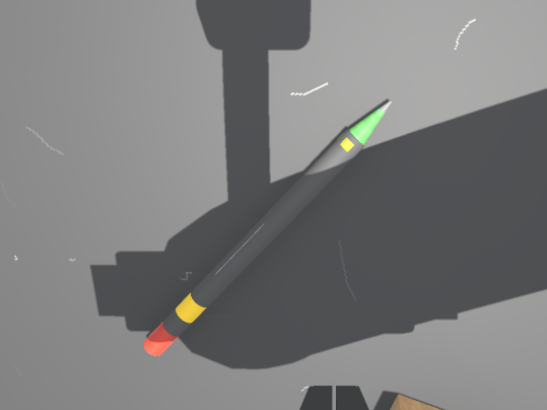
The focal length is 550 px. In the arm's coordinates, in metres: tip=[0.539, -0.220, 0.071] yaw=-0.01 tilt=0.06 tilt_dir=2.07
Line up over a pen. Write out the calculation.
Pen: at (264, 231)
Spot straight below the gripper: (338, 295)
Gap right in the image ≈ -0.027 m
Gap up in the image ≈ 0.029 m
Image right, in the arm's axes = (cos(yaw), sin(yaw)) = (cos(-0.01), sin(-0.01)) = (1.000, -0.010)
Image up, in the arm's axes = (-sin(yaw), cos(yaw)) = (0.010, 1.000)
Move = gap right × image right + gap up × image up = -0.027 × (1.000, -0.010) + 0.029 × (0.010, 1.000) = (-0.027, 0.029) m
New position = tip + move = (0.539, -0.220) + (-0.027, 0.029) = (0.512, -0.191) m
Distance to move = √((-0.027)² + 0.029²) = 0.040 m
Lined up before the move (within 0.02 m)? 0.040 ≥ 0.02, so no
